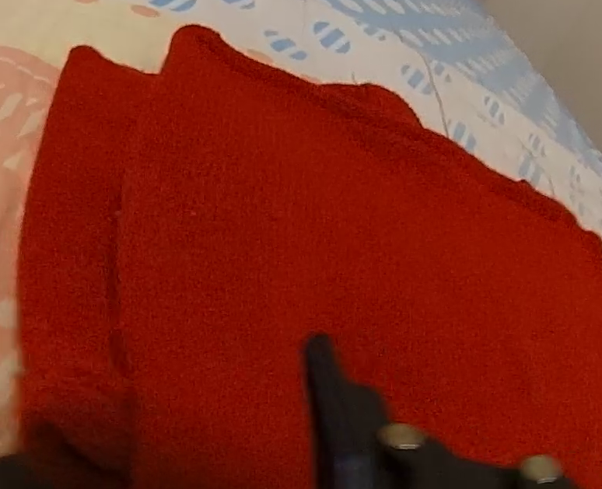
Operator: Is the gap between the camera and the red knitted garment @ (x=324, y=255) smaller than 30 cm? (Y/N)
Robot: Y
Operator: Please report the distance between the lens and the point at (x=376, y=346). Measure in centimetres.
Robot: 14.1 cm
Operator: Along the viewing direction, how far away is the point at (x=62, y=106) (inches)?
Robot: 5.4 in
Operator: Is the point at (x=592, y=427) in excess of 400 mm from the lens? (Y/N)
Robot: N
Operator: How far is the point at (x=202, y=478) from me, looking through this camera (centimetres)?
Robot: 8.6 cm
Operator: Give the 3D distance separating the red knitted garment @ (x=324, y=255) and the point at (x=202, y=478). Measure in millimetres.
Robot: 83 mm
